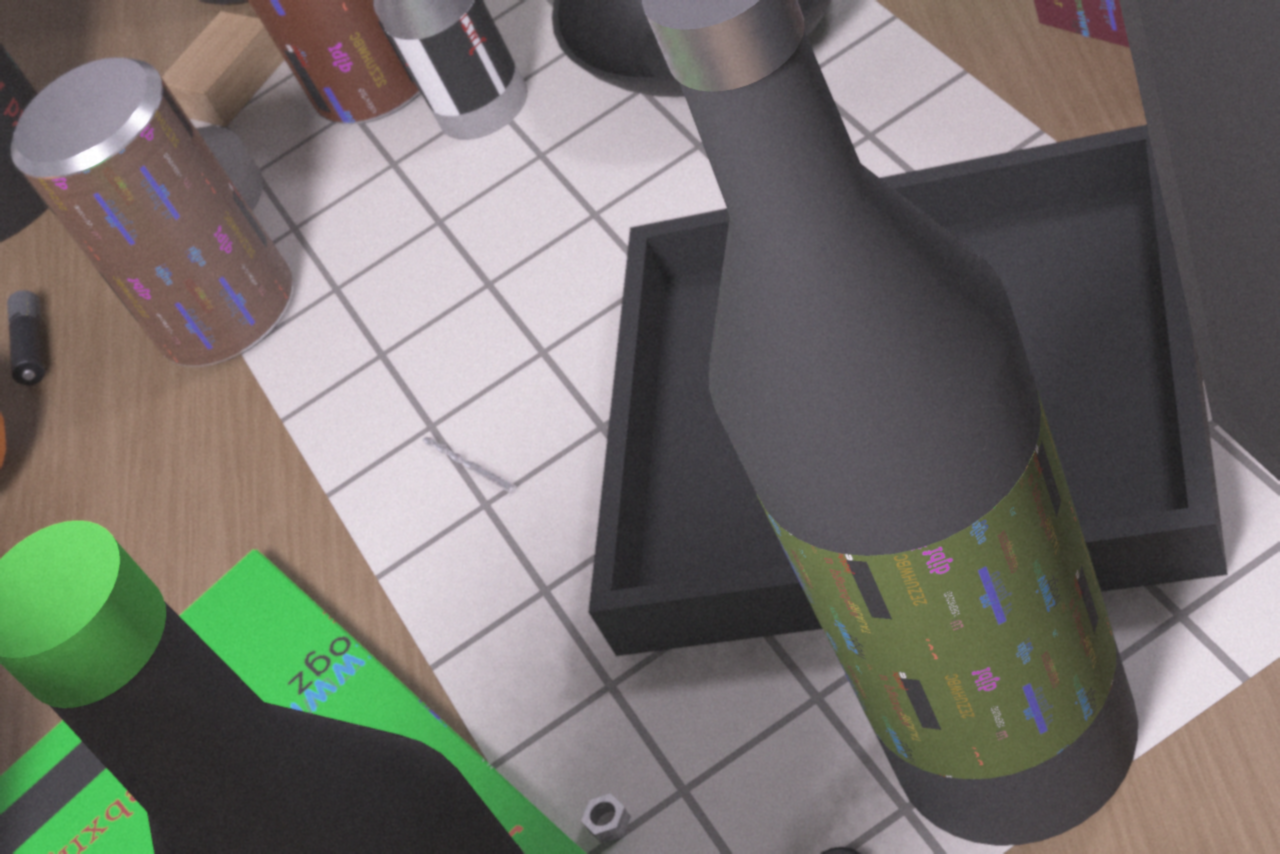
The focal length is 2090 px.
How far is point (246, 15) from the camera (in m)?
1.048
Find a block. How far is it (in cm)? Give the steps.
Location: (223, 68)
Edge pixels: (194, 41), (253, 94)
Size in the image = sqrt((253 - 194)**2 + (94 - 41)**2) = 79 px
Physical size ~ 4.0 cm
Depth = focal length * physical size / size in the image = 2090 * 4.0 / 79 = 105.8 cm
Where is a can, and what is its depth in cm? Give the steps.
Location: (153, 210)
Edge pixels: (57, 79), (256, 344)
Size in the image = sqrt((256 - 57)**2 + (344 - 79)**2) = 331 px
Physical size ~ 13.3 cm
Depth = focal length * physical size / size in the image = 2090 * 13.3 / 331 = 84.0 cm
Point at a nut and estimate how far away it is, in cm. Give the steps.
Location: (599, 810)
Edge pixels: (589, 801), (623, 835)
Size in the image = sqrt((623 - 589)**2 + (835 - 801)**2) = 48 px
Physical size ~ 1.6 cm
Depth = focal length * physical size / size in the image = 2090 * 1.6 / 48 = 69.7 cm
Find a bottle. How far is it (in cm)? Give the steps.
Location: (899, 449)
Edge pixels: (737, 453), (1027, 361)
Size in the image = sqrt((1027 - 737)**2 + (453 - 361)**2) = 304 px
Physical size ~ 7.3 cm
Depth = focal length * physical size / size in the image = 2090 * 7.3 / 304 = 50.2 cm
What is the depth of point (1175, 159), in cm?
48.1
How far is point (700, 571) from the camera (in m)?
0.719
